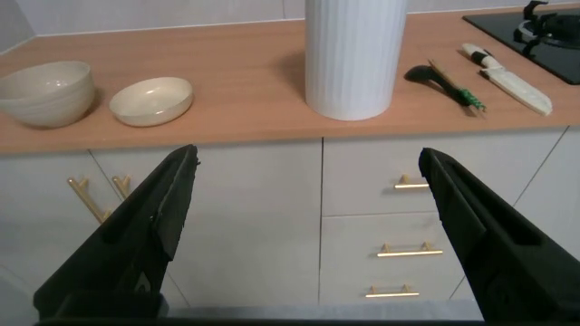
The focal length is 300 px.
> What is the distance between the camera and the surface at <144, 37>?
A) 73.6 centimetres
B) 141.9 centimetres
A) 73.6 centimetres
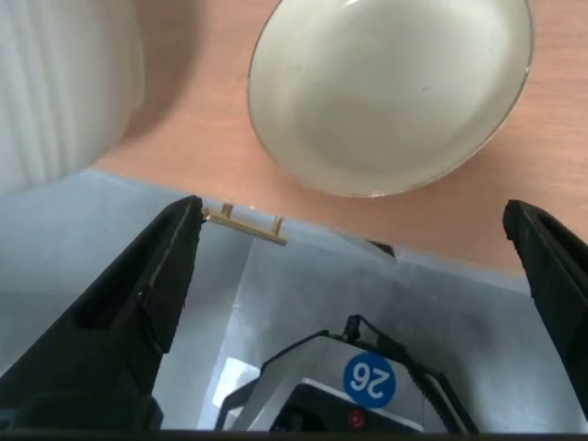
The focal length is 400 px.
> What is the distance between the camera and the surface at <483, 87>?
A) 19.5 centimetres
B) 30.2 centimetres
A) 19.5 centimetres
